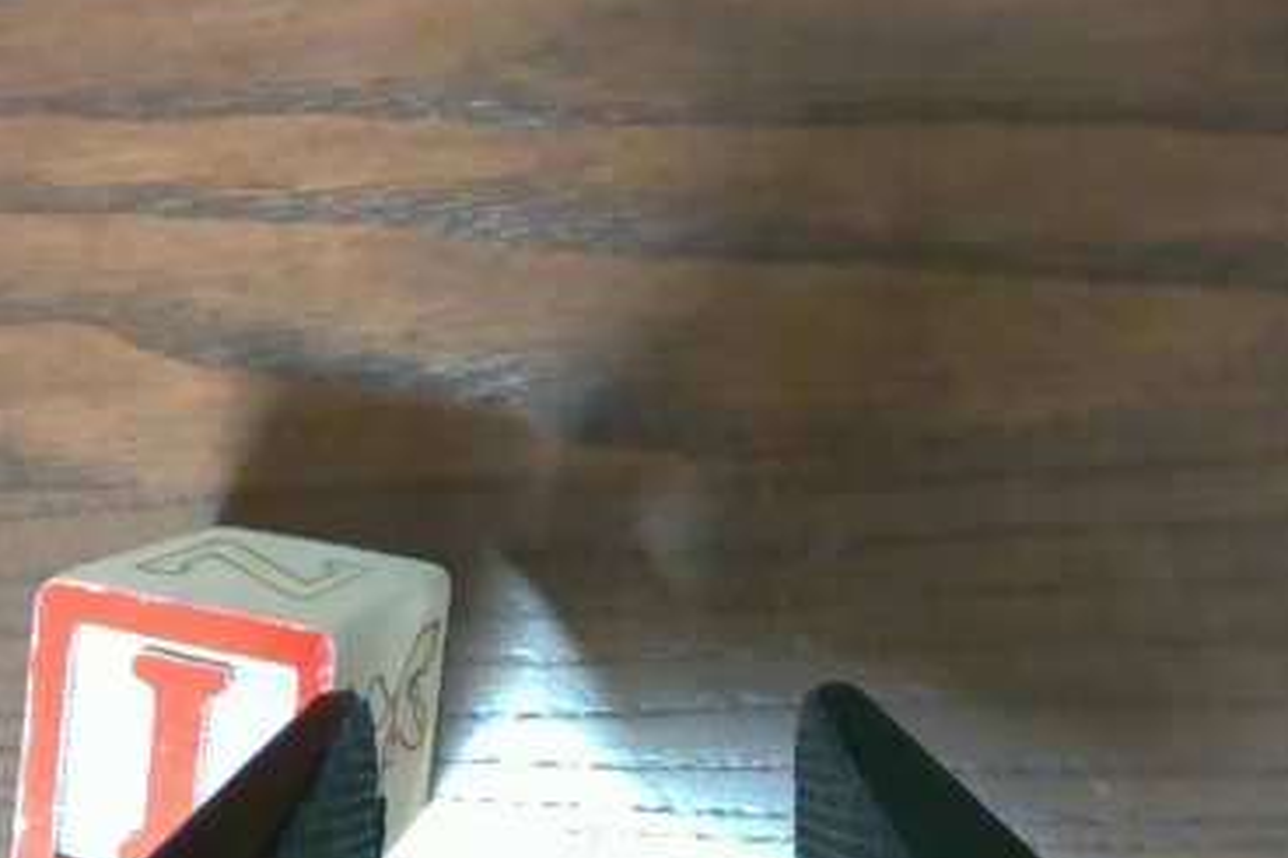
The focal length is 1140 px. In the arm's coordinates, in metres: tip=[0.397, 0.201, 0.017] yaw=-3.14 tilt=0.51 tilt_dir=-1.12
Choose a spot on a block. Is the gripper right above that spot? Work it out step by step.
Block: at (222, 625)
Going straight down, the gripper lands at: (633, 695)
Error right in the picture ≈ -0.030 m
Error up in the picture ≈ 0.012 m
Picture right, in the arm's axes = (cos(yaw), sin(yaw)) = (cos(-3.14), sin(-3.14)) = (-1.000, -0.002)
Picture up, in the arm's axes = (-sin(yaw), cos(yaw)) = (0.002, -1.000)
Move = error right · picture right + error up · picture up = -0.030 · (-1.000, -0.002) + 0.012 · (0.002, -1.000) = (0.030, -0.012) m
Goal = tip + move = (0.397, 0.201) + (0.030, -0.012) = (0.427, 0.189) m
Distance to move = √(0.030² + (-0.012)²) = 0.032 m
Lined up (within 0.02 m)? 0.032 ≥ 0.02, so no
